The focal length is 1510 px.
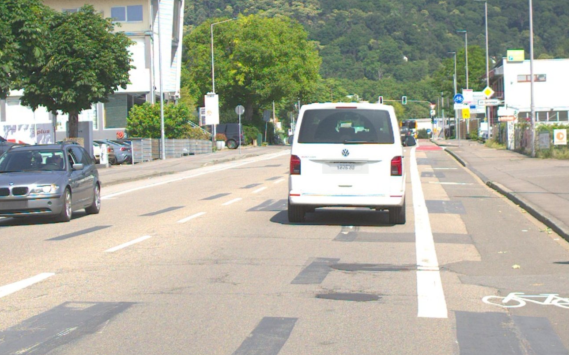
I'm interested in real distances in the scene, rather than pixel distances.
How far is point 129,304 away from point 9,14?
35394 mm

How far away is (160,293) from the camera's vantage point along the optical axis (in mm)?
14308

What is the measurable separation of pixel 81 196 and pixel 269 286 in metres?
12.2

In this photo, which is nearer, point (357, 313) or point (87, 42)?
point (357, 313)

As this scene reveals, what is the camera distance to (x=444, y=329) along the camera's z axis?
39.4 ft

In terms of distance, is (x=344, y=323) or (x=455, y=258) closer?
(x=344, y=323)

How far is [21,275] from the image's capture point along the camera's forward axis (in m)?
16.0

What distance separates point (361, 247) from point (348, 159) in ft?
12.0

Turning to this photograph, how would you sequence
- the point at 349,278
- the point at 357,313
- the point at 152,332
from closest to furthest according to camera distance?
the point at 152,332, the point at 357,313, the point at 349,278

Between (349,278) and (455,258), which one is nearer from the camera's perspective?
(349,278)

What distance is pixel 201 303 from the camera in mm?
13508

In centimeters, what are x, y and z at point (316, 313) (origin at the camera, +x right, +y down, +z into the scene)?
(27, 115, 1293)

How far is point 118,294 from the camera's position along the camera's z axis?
14248mm

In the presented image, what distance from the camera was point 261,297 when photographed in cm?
1398

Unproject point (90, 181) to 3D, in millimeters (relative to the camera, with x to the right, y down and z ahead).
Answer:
(-3524, 68, 27421)

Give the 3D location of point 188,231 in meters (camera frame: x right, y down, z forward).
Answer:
(-1.46, 0.82, 23.03)

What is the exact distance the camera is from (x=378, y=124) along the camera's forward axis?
23419mm

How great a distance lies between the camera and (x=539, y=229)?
23278 mm

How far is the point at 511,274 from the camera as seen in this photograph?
16830 mm

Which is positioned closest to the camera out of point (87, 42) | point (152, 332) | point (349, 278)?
point (152, 332)

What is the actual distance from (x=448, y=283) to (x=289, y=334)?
428cm

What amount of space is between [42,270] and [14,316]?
3922 millimetres

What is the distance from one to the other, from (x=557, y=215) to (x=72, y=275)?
38.4 feet
